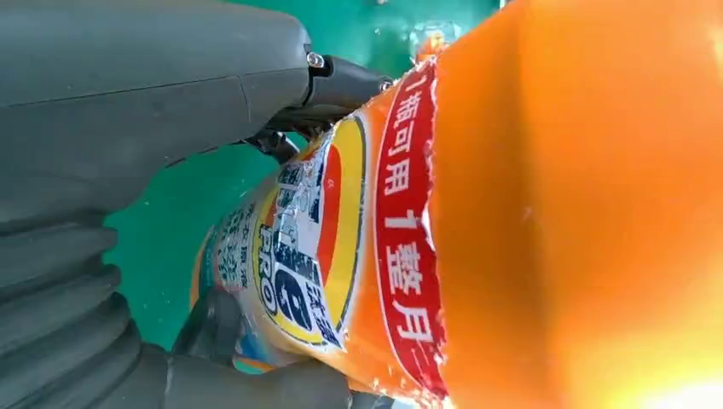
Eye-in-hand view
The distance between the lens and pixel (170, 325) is 28.2 cm.
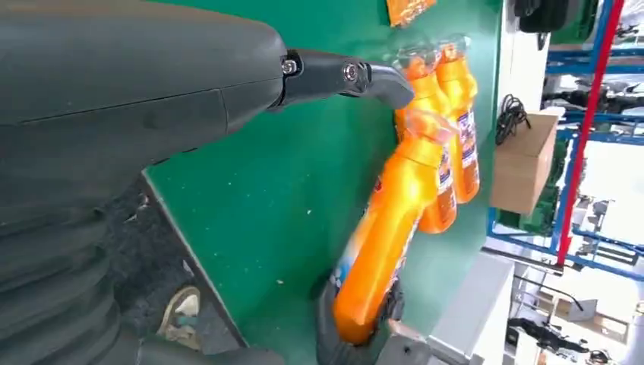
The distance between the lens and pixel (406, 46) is 41.5 cm.
